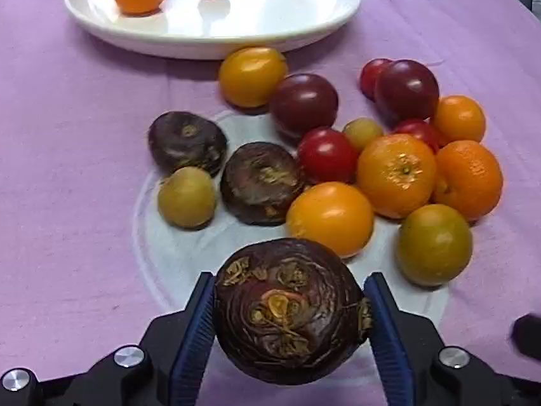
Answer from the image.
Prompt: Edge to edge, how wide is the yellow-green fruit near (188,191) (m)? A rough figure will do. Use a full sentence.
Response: The real-world width of the yellow-green fruit near (188,191) is close to 0.03 meters.

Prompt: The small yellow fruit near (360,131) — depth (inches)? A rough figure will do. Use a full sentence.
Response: Seen from the camera, the small yellow fruit near (360,131) lies at a depth of 8 inches.

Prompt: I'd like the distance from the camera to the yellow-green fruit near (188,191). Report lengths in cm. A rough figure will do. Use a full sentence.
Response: Seen from the camera, the yellow-green fruit near (188,191) lies at a depth of 17 centimeters.

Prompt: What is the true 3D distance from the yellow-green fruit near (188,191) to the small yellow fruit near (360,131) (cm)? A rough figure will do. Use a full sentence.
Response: In the real scene, the yellow-green fruit near (188,191) and the small yellow fruit near (360,131) are separated by 10 centimeters, point to point.

